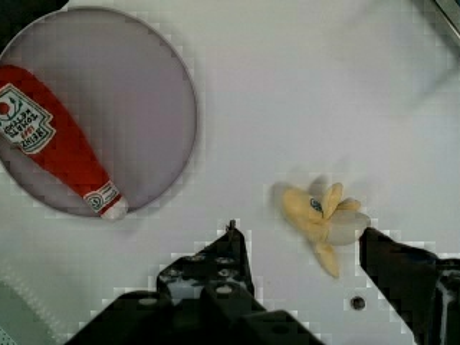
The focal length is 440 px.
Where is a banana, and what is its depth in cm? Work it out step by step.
Pixel: (319, 216)
Endpoints: (301, 235), (349, 199)
Apparent span = sqrt((349 - 301)**2 + (235 - 199)**2) = 60 px
True span ~ 7.3 cm
Distance from the camera = focal length * true span / apparent span = 440 * 7.3 / 60 = 53.5 cm
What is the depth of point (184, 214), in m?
0.538
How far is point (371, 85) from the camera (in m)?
0.539
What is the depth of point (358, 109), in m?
0.537
